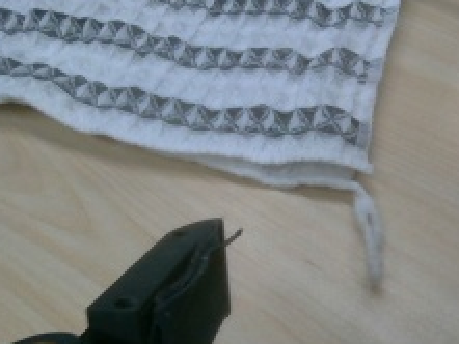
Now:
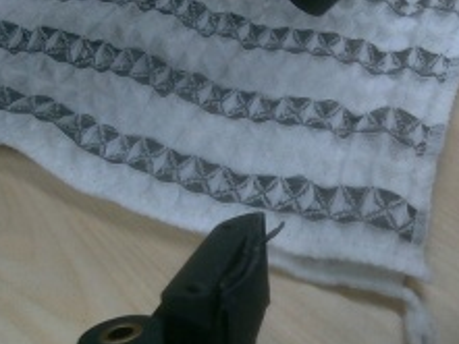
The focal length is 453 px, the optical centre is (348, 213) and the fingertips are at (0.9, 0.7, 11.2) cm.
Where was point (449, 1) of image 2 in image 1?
out of view
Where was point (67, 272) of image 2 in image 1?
[71, 196]
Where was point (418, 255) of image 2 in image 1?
[362, 156]
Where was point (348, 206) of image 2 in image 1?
[303, 124]
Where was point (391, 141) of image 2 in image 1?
[336, 72]
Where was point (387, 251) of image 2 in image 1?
[334, 150]
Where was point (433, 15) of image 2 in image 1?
out of view
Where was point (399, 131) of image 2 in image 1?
[344, 65]
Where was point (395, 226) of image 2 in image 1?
[340, 132]
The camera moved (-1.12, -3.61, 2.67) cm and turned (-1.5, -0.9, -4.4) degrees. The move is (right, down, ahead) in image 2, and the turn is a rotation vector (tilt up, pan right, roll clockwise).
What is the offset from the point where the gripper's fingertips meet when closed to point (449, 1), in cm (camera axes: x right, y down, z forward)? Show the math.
Same point in image 1: out of view, so can't triangulate
Depth by eye ~ 19.0 cm
Right of the camera = (x - centre x) * depth / focal length = (449 - 348) * 19.0 / 453 = 4.2 cm
Down from the camera = (y - centre y) * depth / focal length = (1 - 213) * 19.0 / 453 = -8.9 cm
From the fingertips = (right, down, depth) - fingertips = (4.2, -8.9, 19.0) - (0.9, 0.7, 11.2) = (3.3, -9.6, 7.8) cm
Between the fingers? no
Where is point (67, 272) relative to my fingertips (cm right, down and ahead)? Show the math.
Same point in image 1: (71, 196)
Lens distortion: small
Without the rotation = (71, 196) rotated by (1.5, 0.9, 4.4) degrees = (83, 164)
Shift in y = 164 - 272 = -108 px
Pixels from centre = 164 - 213 = -49 px
Depth = (focal length * move down - pixels from centre * move ahead) / shift = (453 * (-3.61) - (-49) * 2.67) / (-108) = (-1635.33 - (-130.83)) / (-108) = -1504.5 / (-108) = 13.9 cm
Right of the camera = (x - centre x) * depth / focal length = (67 - 348) * 13.9 / 453 = -8.6 cm
Down from the camera = (y - centre y) * depth / focal length = (272 - 213) * 13.9 / 453 = 1.8 cm
From the fingertips = (right, down, depth) - fingertips = (-8.6, 1.8, 13.9) - (0.9, 0.7, 11.2) = (-9.5, 1.1, 2.7) cm
Between the fingers? no
